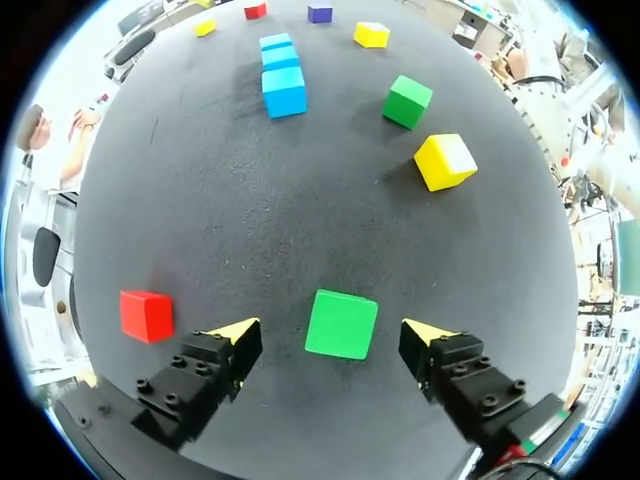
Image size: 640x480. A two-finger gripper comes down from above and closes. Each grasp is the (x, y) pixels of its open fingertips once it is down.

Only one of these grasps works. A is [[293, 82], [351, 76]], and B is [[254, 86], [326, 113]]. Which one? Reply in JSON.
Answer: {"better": "B", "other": "finger_hits_object"}

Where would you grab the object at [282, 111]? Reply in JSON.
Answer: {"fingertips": [[254, 104], [317, 93]]}

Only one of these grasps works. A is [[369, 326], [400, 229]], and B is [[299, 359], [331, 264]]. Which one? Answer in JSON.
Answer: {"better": "B", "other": "finger_hits_object"}

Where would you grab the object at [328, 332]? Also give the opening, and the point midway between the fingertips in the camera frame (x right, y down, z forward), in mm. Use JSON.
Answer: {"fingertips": [[291, 310], [381, 325]], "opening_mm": 53, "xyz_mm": [5, 42, 115]}

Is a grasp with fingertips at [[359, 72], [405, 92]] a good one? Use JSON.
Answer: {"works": false, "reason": "finger_hits_object"}

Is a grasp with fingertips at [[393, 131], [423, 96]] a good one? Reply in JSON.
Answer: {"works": true}

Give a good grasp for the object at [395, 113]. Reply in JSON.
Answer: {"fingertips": [[376, 94], [431, 123]]}

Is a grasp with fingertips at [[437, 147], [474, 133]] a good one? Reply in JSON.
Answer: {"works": false, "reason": "finger_hits_object"}

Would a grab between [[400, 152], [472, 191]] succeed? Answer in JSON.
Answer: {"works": true}

